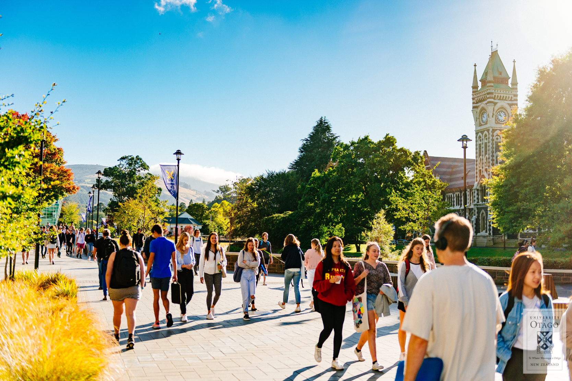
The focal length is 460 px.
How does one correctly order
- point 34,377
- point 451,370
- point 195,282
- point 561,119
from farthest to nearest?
point 561,119 → point 195,282 → point 34,377 → point 451,370

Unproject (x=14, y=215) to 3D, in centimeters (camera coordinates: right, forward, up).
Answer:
(-611, 1031, -56)

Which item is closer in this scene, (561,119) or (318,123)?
(561,119)

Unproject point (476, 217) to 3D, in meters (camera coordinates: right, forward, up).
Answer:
(29.63, 71.00, -4.21)

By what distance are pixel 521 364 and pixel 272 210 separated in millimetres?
50221

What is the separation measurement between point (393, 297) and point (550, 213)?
23.0 meters

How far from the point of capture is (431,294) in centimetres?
279

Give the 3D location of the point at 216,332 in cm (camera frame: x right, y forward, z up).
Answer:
(-132, 866, -270)

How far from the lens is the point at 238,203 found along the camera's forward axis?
5747 cm

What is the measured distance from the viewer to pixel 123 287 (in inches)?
290

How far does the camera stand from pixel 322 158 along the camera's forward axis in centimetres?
6631

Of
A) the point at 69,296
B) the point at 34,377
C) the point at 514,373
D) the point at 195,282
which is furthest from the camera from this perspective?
the point at 195,282

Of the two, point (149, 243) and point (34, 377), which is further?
point (149, 243)

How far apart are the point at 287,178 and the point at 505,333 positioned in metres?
52.0

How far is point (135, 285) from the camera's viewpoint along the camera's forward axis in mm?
7438

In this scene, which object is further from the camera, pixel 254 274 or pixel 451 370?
pixel 254 274

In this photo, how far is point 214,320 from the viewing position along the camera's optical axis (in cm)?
995

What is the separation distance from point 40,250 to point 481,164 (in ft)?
205

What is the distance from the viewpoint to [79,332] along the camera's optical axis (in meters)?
6.03

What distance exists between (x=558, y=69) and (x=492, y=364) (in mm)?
29162

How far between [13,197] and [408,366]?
7.02 m

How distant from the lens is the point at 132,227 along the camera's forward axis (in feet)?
149

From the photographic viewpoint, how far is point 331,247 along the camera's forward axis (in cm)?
673
